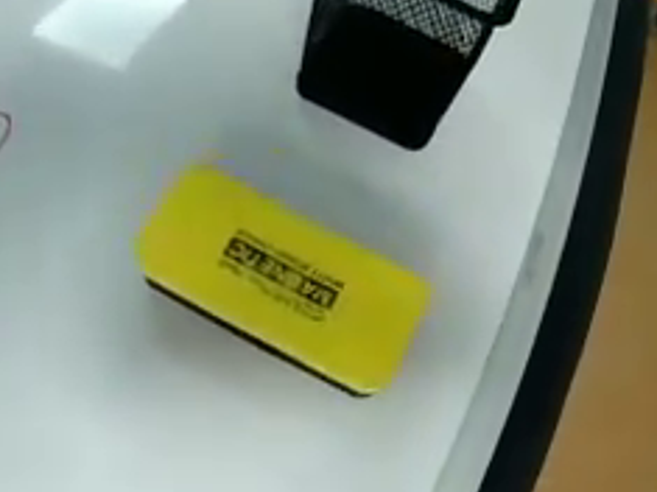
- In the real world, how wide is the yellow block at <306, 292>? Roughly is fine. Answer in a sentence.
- The true width of the yellow block at <306, 292> is 2 in.
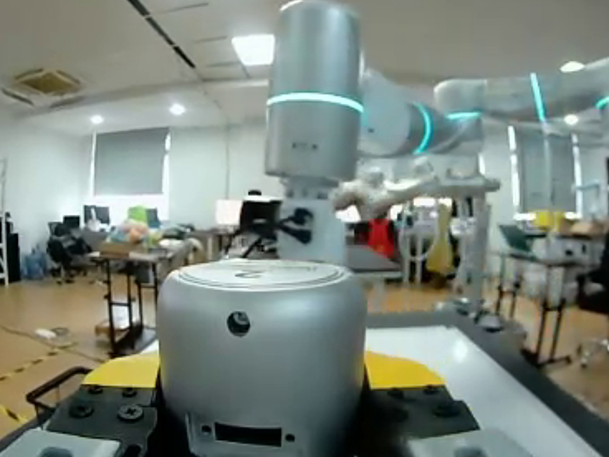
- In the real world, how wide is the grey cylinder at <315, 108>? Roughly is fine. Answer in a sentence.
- The true width of the grey cylinder at <315, 108> is 3 in.
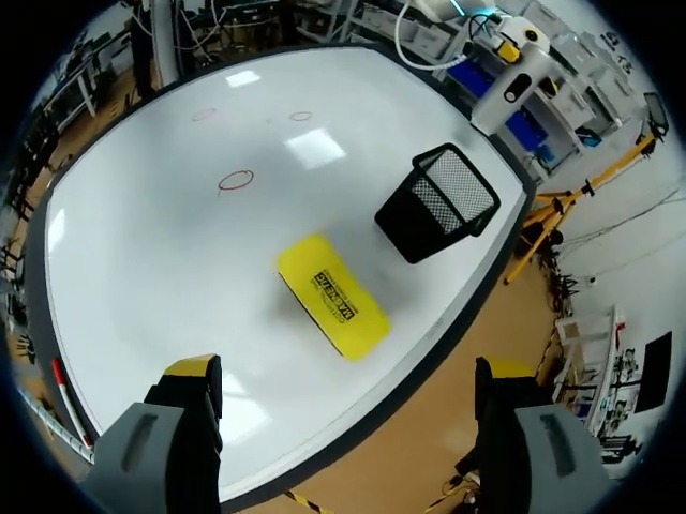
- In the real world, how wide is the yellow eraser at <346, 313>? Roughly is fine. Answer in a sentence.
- The true width of the yellow eraser at <346, 313> is 2 in.
